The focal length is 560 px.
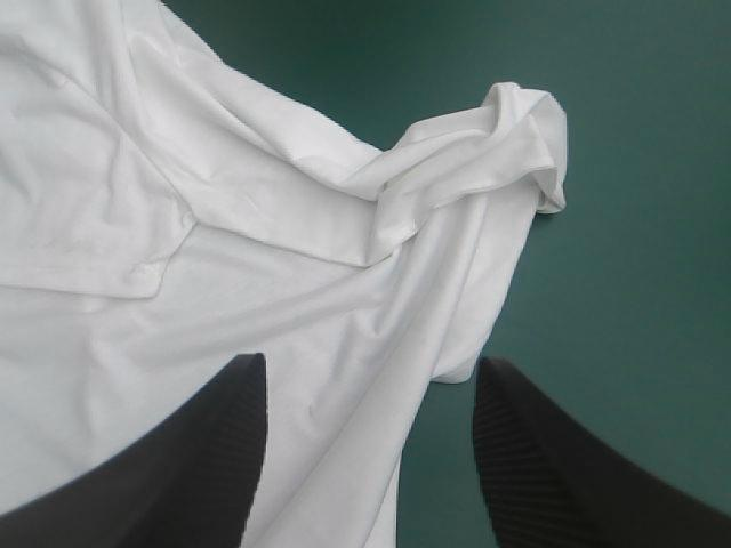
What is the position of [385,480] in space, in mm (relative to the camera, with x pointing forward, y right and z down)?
(328, 12, 135)

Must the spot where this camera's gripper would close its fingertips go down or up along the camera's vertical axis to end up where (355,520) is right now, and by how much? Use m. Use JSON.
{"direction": "down", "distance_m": 0.123}

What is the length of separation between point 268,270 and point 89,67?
0.203 metres

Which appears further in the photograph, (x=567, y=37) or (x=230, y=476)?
(x=567, y=37)

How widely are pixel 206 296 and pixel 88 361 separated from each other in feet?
0.266

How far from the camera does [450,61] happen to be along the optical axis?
413 mm

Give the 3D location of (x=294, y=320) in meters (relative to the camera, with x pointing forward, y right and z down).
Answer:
(0.359, -0.045, 0.046)

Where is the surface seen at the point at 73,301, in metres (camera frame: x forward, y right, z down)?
(0.367, -0.187, 0.035)

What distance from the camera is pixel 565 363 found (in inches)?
13.86

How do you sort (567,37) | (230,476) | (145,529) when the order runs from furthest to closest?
(567,37) > (230,476) > (145,529)

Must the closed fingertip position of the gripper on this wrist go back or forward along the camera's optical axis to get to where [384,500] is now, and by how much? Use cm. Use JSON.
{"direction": "forward", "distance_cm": 20.6}

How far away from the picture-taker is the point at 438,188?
34.7 centimetres

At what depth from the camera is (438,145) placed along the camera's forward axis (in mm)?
345

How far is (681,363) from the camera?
0.352 meters

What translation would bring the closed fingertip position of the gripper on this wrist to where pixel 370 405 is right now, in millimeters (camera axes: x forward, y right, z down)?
(213, 2, 62)

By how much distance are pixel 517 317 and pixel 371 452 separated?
12.3 cm

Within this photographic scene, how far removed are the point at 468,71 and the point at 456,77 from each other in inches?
0.40

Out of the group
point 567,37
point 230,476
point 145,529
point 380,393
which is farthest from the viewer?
point 567,37

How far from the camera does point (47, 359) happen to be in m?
0.357

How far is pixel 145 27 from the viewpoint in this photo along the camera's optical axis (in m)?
0.411

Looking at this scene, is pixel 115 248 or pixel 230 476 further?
pixel 115 248

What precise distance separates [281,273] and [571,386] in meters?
0.195

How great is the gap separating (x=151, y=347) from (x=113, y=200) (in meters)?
0.106

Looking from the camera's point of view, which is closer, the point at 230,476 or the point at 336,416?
the point at 230,476

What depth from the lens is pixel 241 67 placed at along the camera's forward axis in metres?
0.414

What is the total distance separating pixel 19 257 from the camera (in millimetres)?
376

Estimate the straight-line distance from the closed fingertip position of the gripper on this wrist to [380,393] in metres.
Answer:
0.220
